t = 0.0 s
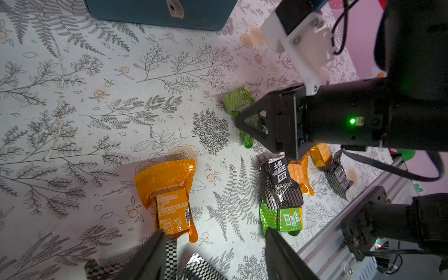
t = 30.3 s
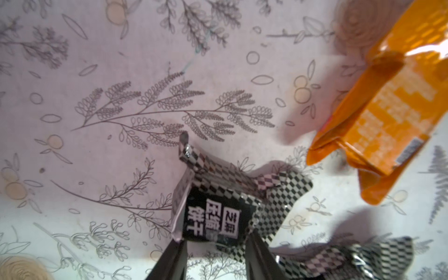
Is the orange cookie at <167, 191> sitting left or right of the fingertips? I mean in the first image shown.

left

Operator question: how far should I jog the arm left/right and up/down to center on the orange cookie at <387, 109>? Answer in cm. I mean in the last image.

7.0 to the right / 7.1 up

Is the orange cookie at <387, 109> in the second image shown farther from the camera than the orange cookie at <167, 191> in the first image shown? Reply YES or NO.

NO.

